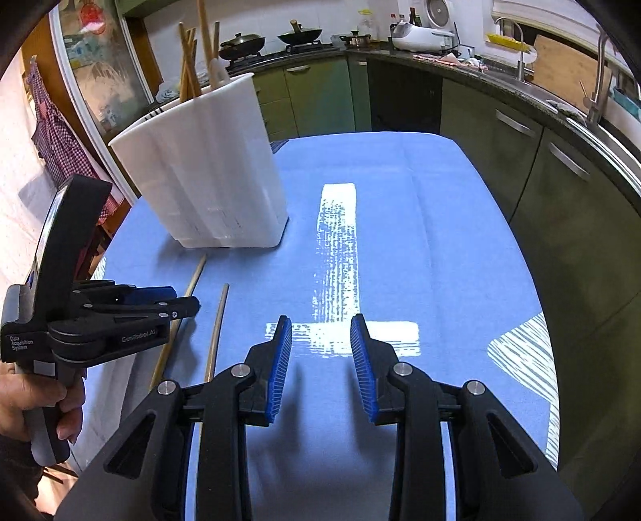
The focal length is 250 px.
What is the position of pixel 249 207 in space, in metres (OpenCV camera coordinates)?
(-0.057, -0.047, 0.198)

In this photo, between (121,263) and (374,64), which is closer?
(121,263)

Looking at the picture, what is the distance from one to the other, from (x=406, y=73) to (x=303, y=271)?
3.213ft

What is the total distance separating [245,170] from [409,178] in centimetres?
20.4

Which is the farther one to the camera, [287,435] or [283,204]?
[283,204]

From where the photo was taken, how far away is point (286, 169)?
0.33 meters

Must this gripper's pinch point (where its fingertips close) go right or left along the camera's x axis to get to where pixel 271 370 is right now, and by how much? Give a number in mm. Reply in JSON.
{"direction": "left", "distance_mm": 18}

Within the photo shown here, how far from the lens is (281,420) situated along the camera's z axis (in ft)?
0.48

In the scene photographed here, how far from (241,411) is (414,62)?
103.3 centimetres

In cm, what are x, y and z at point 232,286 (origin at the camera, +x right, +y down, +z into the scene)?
(-8.2, 2.1, 22.3)

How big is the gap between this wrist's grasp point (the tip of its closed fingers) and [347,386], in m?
0.06

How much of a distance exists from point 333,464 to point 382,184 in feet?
0.93

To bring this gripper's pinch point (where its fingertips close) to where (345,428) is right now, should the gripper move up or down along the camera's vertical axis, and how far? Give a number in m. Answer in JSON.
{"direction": "down", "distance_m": 0.072}

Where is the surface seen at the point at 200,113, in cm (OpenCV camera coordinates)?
(-7.7, -9.8, 12.5)

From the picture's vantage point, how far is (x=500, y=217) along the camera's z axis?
0.22 meters

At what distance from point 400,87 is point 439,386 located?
1.13m

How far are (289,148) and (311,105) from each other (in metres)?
1.27

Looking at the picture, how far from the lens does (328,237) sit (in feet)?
0.79

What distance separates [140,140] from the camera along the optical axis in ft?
0.46

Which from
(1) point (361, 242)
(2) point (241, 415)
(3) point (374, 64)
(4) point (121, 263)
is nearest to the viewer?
(2) point (241, 415)

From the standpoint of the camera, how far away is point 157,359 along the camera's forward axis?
0.18 metres

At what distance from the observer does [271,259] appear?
9.27 inches

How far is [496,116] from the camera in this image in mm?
424

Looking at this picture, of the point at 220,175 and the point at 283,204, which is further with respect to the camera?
the point at 283,204

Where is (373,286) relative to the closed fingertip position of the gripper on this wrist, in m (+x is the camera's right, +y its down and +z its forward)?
(0.044, -0.019, 0.070)

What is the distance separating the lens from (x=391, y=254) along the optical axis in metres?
0.21

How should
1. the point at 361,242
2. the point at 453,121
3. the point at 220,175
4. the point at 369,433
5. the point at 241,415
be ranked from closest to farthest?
the point at 241,415 → the point at 369,433 → the point at 220,175 → the point at 361,242 → the point at 453,121
